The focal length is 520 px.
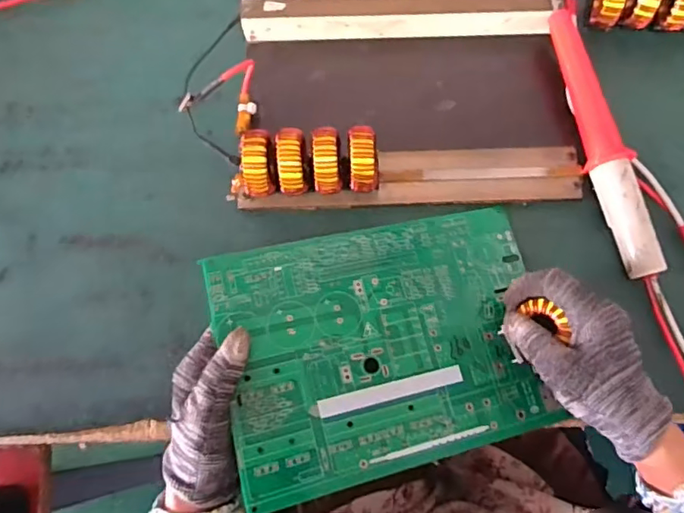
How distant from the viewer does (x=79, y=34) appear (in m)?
0.52

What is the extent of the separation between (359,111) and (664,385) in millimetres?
348

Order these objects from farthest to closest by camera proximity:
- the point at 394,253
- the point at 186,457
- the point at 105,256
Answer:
the point at 105,256, the point at 394,253, the point at 186,457

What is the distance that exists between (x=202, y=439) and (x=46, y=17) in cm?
44.1

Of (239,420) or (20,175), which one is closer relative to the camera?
(239,420)

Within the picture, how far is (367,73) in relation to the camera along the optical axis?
1.609 ft

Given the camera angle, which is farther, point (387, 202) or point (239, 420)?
point (387, 202)

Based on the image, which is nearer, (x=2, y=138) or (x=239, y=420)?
(x=239, y=420)

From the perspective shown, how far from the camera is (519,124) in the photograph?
46.5 cm

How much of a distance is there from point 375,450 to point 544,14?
1.323 ft

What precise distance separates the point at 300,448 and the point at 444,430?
0.11 meters

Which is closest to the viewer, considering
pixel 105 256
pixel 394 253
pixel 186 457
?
pixel 186 457

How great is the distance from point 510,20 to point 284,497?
0.44 m

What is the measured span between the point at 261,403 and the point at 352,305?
0.318 ft

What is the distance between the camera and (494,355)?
408mm

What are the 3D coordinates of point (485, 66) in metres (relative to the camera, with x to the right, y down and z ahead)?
(0.134, -0.176, 0.480)

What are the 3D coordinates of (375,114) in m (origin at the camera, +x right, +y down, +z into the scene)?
(0.032, -0.131, 0.484)

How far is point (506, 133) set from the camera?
0.47 meters

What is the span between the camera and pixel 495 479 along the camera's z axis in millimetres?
505

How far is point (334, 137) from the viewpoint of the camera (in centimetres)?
41.4

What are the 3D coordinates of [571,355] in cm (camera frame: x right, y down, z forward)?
(15.4, 6.7, 34.2)

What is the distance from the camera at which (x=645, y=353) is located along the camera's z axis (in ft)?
1.36

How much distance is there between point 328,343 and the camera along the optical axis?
15.30 inches
